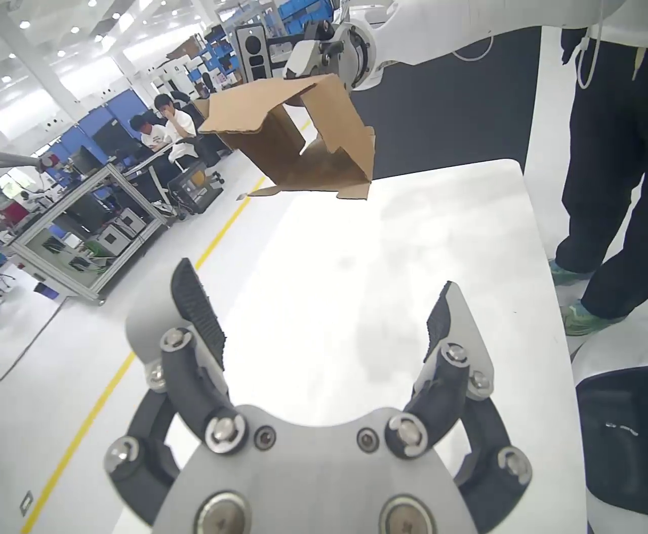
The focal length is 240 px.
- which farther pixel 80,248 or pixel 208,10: Pixel 208,10.
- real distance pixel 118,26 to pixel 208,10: 1.97 m.
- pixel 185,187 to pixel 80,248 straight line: 1.26 m.
